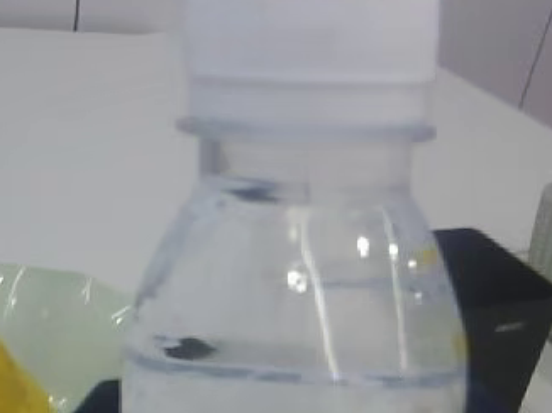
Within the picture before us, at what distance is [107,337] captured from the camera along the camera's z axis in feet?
1.462

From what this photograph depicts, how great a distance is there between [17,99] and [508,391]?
0.567 metres

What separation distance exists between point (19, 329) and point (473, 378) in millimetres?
242

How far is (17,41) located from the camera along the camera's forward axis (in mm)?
977

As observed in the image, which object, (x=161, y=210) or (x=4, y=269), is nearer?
(x=4, y=269)

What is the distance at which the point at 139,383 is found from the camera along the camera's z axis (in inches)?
3.89

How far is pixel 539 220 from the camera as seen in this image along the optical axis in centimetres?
59.3

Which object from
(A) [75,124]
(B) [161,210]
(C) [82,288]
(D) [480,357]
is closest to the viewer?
(D) [480,357]

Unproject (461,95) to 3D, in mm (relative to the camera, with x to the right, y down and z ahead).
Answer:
(254, -152, 1147)

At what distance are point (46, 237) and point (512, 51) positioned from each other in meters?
1.025

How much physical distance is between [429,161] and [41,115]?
39.8cm

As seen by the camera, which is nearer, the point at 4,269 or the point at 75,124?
the point at 4,269

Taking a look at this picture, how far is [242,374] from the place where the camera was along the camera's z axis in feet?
0.317

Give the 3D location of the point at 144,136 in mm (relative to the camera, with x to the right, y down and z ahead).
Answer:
(-125, -67, 795)

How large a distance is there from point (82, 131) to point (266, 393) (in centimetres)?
70.9

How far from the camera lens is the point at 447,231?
19.31 inches

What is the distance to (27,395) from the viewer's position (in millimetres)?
366

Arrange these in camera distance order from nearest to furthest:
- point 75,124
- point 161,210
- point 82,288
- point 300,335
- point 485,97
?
point 300,335 → point 82,288 → point 161,210 → point 75,124 → point 485,97

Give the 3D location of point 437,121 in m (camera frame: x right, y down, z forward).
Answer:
(0.198, -0.104, 1.020)

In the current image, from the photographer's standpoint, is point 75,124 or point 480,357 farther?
point 75,124

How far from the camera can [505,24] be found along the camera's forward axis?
4.495 ft

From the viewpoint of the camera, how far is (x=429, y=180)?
2.757 ft

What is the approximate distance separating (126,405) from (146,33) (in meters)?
1.042
